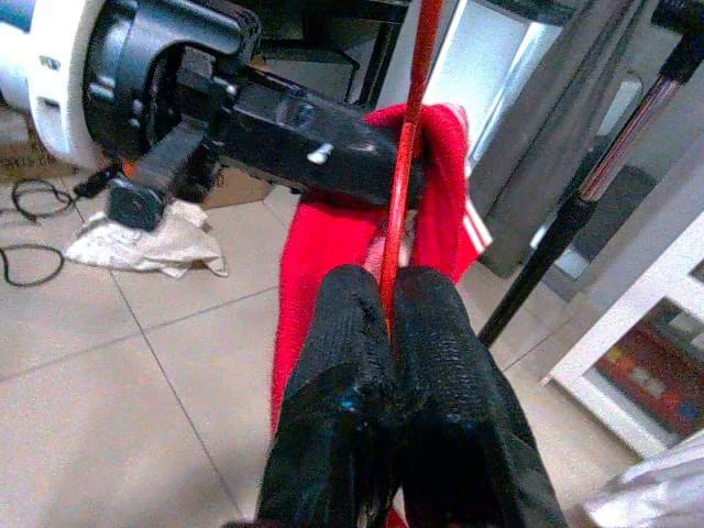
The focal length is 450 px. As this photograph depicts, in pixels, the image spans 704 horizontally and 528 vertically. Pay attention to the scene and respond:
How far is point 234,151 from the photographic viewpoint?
139 mm

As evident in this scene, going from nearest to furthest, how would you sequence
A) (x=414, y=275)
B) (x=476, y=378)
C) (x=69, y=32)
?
(x=476, y=378), (x=414, y=275), (x=69, y=32)

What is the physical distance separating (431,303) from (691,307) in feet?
3.533

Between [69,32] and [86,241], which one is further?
[86,241]

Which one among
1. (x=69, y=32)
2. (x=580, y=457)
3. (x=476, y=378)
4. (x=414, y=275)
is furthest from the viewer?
(x=580, y=457)

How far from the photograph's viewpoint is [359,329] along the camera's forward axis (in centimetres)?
6.7

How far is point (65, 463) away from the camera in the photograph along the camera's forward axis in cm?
80.2

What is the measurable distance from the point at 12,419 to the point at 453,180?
3.377 feet

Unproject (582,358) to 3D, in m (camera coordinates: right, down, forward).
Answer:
(0.571, 0.242, 1.071)

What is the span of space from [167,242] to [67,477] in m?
0.557

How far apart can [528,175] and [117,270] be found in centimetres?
114.1

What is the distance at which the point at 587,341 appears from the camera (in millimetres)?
1053

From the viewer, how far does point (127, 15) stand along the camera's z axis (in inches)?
4.93

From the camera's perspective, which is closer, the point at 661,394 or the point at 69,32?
the point at 69,32

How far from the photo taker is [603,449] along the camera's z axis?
1.062 m

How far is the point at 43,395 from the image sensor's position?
0.872 m

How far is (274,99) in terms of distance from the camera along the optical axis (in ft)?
0.446

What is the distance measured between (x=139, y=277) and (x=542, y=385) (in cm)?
109.1

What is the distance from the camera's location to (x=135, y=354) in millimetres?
966

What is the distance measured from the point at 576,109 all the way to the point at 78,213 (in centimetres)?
138.6

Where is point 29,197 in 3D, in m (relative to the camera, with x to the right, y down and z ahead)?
(-0.910, -0.176, 1.231)

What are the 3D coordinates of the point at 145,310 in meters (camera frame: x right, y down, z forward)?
(-0.491, 0.122, 1.045)

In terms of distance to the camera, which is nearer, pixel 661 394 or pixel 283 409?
pixel 283 409
